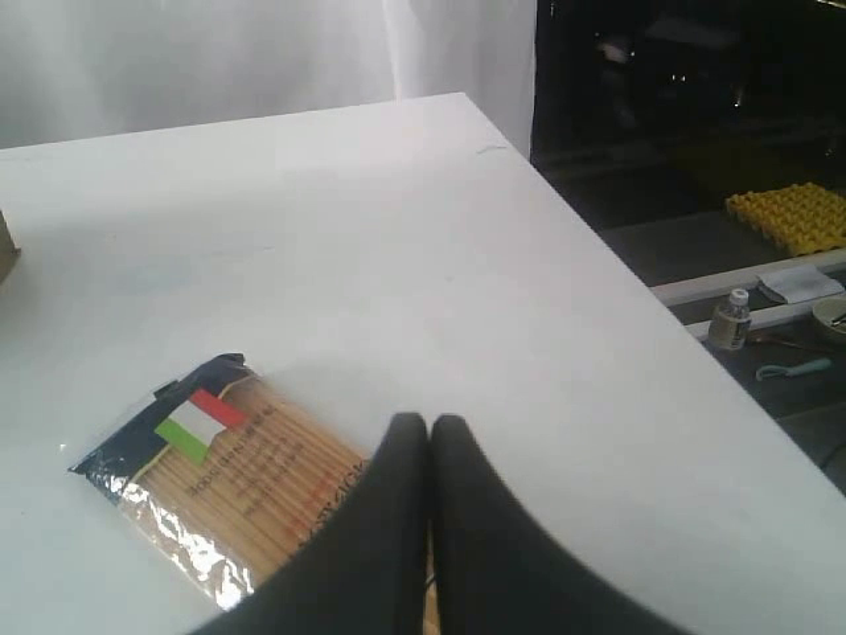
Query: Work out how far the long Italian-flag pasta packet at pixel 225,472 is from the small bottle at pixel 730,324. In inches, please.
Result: Approximately 36 in.
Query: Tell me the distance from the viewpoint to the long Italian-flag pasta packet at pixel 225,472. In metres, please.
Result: I'd estimate 0.30 m.
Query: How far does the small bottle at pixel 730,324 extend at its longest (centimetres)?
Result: I'd guess 10 cm.
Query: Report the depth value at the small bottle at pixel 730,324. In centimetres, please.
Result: I'd say 102 cm.
